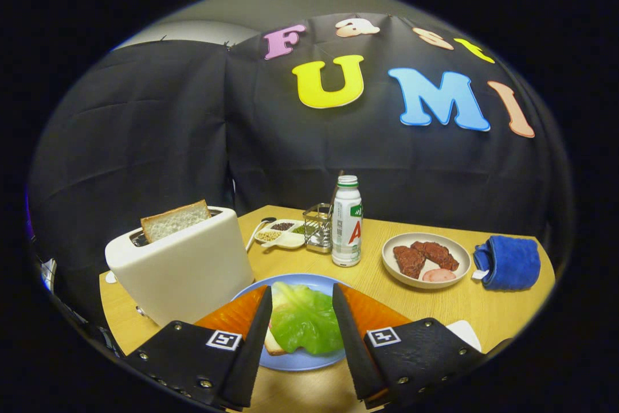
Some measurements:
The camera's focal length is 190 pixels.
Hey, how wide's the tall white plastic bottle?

about 5.9 centimeters

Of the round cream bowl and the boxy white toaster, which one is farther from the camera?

the round cream bowl

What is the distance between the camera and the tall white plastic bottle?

about 34.7 centimeters

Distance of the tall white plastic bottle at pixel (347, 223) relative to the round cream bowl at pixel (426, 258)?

about 20.4 centimeters

